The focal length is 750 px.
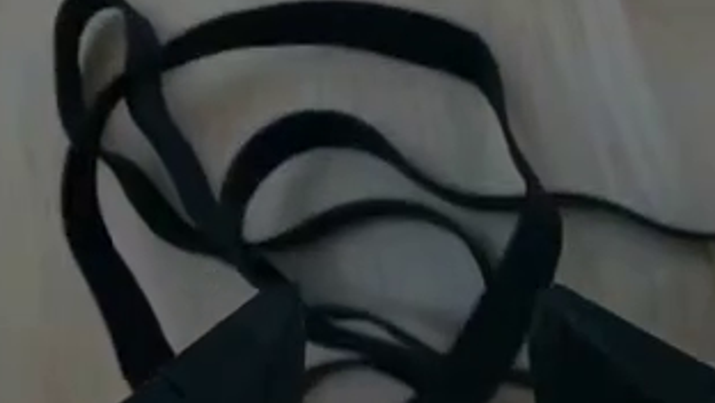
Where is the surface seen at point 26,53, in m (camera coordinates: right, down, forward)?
(-0.106, -0.047, 0.234)

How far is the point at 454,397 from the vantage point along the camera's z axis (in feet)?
0.55

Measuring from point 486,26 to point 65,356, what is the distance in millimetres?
148

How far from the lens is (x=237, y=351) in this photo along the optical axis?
0.08m

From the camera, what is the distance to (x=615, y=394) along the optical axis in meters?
0.08

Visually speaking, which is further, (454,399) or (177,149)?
(177,149)

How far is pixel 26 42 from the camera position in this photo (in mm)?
235

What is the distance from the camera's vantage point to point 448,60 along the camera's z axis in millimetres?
181

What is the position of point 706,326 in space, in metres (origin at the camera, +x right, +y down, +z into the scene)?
(0.071, 0.026, 0.154)

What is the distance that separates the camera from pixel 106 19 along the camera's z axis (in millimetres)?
223

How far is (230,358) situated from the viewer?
0.260ft

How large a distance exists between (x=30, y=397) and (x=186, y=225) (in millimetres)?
72

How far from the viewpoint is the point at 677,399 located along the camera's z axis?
0.07 meters

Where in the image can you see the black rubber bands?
(294, 133)

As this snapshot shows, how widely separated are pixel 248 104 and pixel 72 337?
8.5 cm

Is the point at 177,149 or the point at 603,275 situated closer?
the point at 603,275

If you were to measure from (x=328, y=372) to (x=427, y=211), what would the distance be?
0.05 metres

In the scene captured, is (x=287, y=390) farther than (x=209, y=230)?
No
